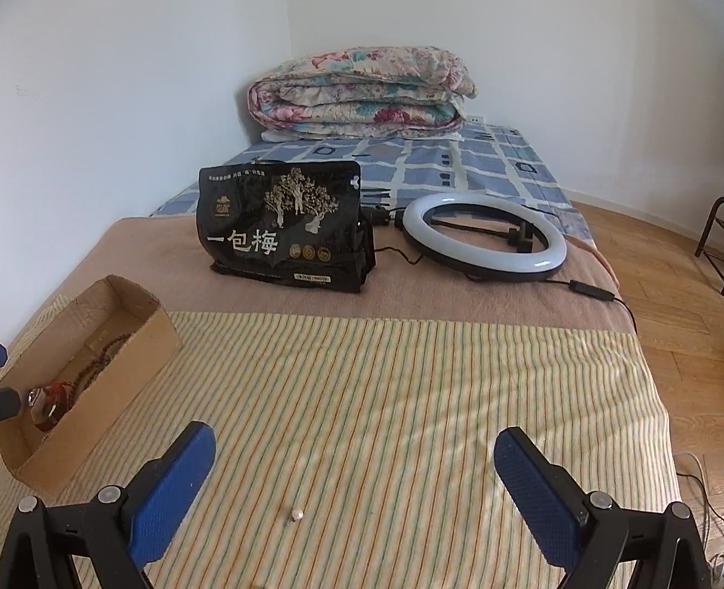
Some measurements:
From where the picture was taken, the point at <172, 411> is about 27.4 centimeters away.
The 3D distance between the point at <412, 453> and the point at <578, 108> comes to 161.5 centimeters.
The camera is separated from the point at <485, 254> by 38.6 centimeters.
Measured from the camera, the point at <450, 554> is 17.6 centimeters away.
